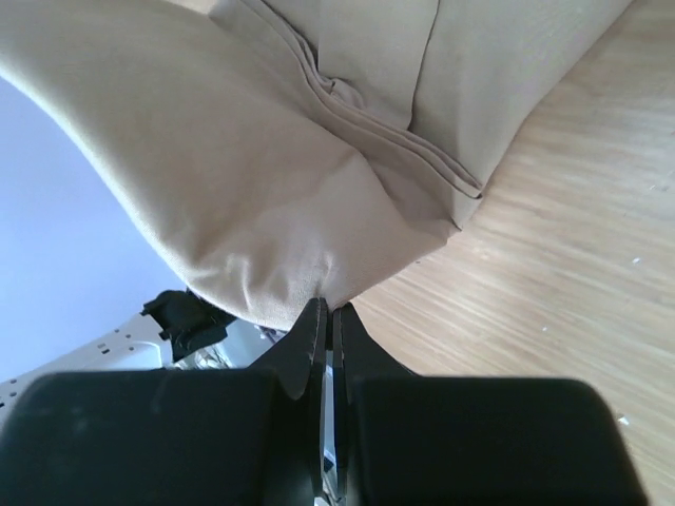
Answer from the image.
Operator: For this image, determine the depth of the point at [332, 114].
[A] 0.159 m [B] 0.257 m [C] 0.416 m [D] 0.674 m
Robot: [B]
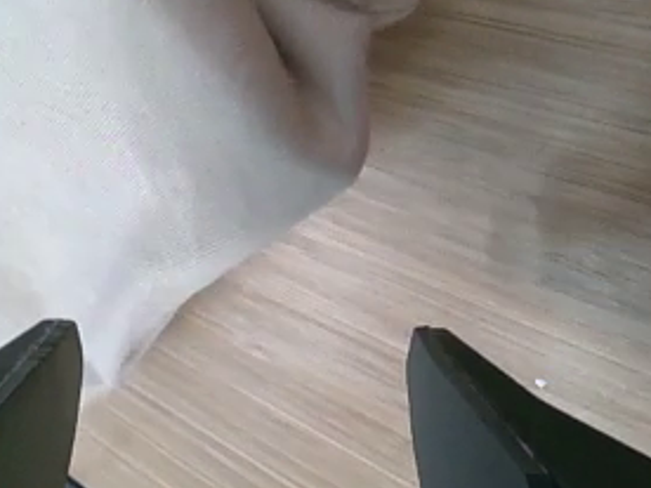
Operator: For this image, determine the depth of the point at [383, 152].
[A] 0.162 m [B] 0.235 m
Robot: [A]
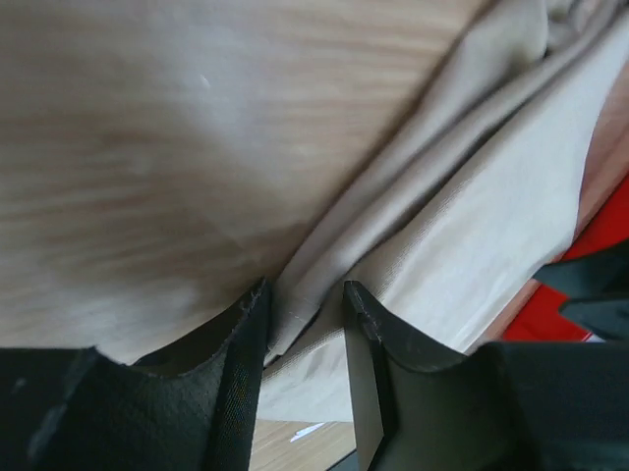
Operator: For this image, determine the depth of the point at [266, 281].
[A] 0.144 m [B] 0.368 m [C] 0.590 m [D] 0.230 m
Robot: [A]
